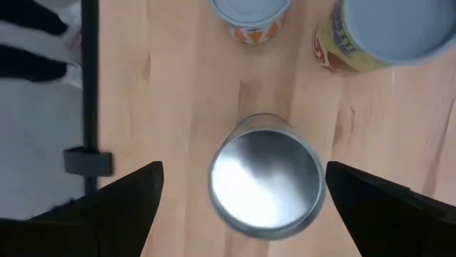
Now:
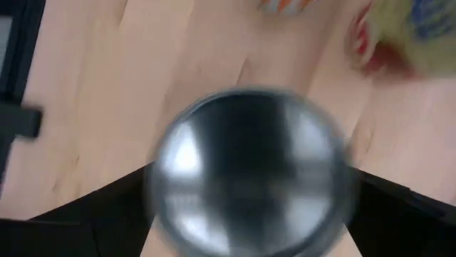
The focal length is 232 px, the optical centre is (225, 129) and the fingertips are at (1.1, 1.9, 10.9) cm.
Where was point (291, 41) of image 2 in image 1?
[270, 60]
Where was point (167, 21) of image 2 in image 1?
[180, 69]
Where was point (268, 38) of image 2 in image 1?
[253, 62]
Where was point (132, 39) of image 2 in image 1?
[159, 87]
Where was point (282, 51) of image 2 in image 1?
[265, 69]
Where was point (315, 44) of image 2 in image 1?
[289, 57]
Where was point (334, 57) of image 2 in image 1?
[308, 61]
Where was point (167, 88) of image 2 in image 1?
[190, 121]
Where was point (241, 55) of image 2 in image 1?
[236, 80]
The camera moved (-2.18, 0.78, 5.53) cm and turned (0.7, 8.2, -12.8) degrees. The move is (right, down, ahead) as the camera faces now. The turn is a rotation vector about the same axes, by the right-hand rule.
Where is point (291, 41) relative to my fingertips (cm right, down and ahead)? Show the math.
Same point in image 1: (270, 60)
Lens distortion: small
With the camera's turn undone = (270, 60) rotated by (-0.7, -8.2, 12.8) degrees = (250, 72)
Shift in x = 250 - 291 = -41 px
Pixels from centre = 250 - 225 = 25 px
Depth = (focal length * move right - pixels from centre * move ahead) / shift = (232 * (-2.18) - 25 * 5.53) / (-41) = (-505.76 - 138.25) / (-41) = -644.01 / (-41) = 15.7 cm
Right of the camera = (x - centre x) * depth / focal length = (291 - 225) * 15.7 / 232 = 4.5 cm
Down from the camera = (y - centre y) * depth / focal length = (41 - 129) * 15.7 / 232 = -6.0 cm
From the fingertips = (right, down, depth) - fingertips = (4.5, -6.0, 15.7) - (1.1, 1.9, 10.9) = (3.4, -7.9, 4.8) cm
Is that point where the fingertips would close? no
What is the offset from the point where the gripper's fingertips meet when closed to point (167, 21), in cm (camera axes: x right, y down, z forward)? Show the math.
Same point in image 1: (180, 69)
Lens distortion: small
With the camera's turn undone = (180, 69) rotated by (-0.7, -8.2, 12.8) degrees = (160, 57)
Shift in y = 57 - 21 = 36 px
Pixels from centre = 57 - 129 = -72 px
Depth = (focal length * move down - pixels from centre * move ahead) / shift = (232 * 0.78 - (-72) * 5.53) / 36 = (180.96 - (-398.16)) / 36 = 579.12 / 36 = 16.1 cm
Right of the camera = (x - centre x) * depth / focal length = (167 - 225) * 16.1 / 232 = -4.0 cm
Down from the camera = (y - centre y) * depth / focal length = (21 - 129) * 16.1 / 232 = -7.5 cm
From the fingertips = (right, down, depth) - fingertips = (-4.0, -7.5, 16.1) - (1.1, 1.9, 10.9) = (-5.1, -9.4, 5.2) cm
Is that point where the fingertips would close? no
